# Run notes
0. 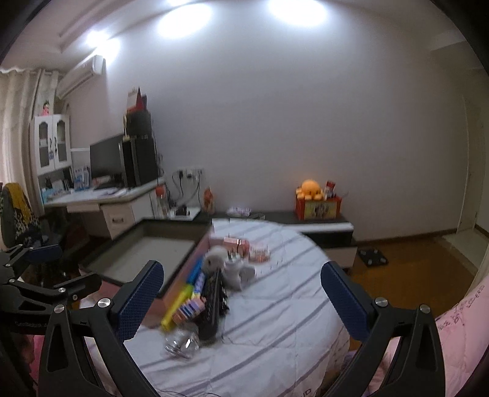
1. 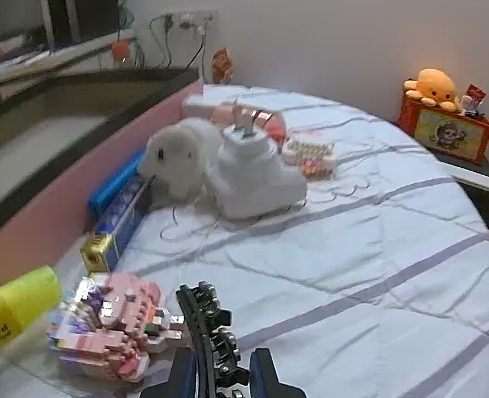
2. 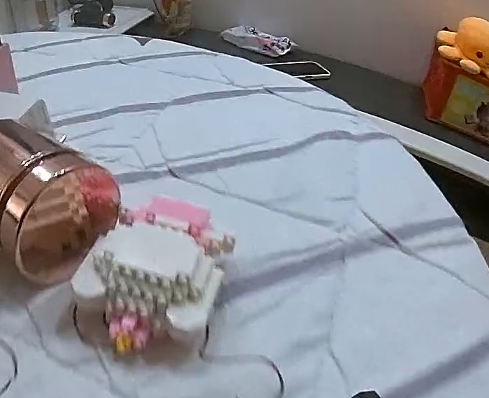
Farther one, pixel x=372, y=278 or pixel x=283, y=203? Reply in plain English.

Pixel x=283, y=203 is the more distant one.

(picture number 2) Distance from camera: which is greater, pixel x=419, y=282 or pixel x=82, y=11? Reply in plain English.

My answer is pixel x=82, y=11.

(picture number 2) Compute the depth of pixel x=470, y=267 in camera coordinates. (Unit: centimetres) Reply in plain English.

Around 16.8 centimeters.

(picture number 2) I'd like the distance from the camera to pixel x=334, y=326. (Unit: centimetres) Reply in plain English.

The camera is 13.6 centimeters from pixel x=334, y=326.

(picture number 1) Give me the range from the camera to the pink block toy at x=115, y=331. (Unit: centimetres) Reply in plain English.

The pink block toy at x=115, y=331 sits about 12.8 centimeters away.

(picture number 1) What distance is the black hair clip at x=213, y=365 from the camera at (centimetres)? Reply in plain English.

Its depth is about 11.1 centimeters.

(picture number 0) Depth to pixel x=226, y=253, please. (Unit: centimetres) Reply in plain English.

Its depth is about 37.5 centimeters.

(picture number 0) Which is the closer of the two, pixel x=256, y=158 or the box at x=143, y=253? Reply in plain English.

The box at x=143, y=253 is the nearer one.

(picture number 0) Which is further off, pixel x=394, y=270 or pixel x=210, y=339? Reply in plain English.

Pixel x=394, y=270 is deeper.

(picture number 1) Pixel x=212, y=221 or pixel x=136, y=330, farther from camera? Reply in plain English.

Pixel x=212, y=221 sits farther back.

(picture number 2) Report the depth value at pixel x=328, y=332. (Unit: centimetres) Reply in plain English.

Approximately 13.4 centimeters.

